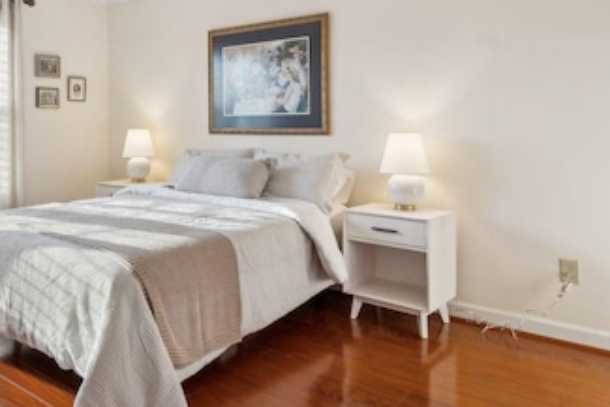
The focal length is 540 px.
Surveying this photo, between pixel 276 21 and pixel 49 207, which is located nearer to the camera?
pixel 49 207

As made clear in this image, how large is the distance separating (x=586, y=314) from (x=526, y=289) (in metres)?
0.28

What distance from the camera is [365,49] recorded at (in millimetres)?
3670

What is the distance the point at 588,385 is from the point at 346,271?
3.96 ft

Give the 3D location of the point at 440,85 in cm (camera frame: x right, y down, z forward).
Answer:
(80, -74, 348)

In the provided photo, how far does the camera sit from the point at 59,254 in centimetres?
220

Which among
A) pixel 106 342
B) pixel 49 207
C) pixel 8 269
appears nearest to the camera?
pixel 106 342

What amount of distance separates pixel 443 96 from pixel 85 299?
2.44m

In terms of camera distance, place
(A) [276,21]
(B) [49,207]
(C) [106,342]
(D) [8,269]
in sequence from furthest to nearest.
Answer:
(A) [276,21]
(B) [49,207]
(D) [8,269]
(C) [106,342]

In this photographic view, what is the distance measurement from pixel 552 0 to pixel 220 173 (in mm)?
2159

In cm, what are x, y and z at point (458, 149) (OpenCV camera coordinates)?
(89, -35, 348)

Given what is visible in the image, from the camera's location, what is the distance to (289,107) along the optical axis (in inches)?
157

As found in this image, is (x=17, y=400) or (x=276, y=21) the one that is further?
(x=276, y=21)

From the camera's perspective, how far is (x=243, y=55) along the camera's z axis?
4105 millimetres

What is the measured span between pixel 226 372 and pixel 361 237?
117cm

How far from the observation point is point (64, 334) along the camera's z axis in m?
2.13

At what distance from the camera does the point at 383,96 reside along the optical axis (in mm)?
3659

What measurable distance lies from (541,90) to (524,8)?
0.47 m

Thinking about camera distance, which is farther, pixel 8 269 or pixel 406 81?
pixel 406 81

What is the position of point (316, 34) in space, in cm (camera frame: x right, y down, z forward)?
(7, -121, 380)

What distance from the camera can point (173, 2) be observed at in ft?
14.5

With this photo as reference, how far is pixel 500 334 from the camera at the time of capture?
3408 mm

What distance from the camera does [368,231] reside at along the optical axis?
3.35 meters
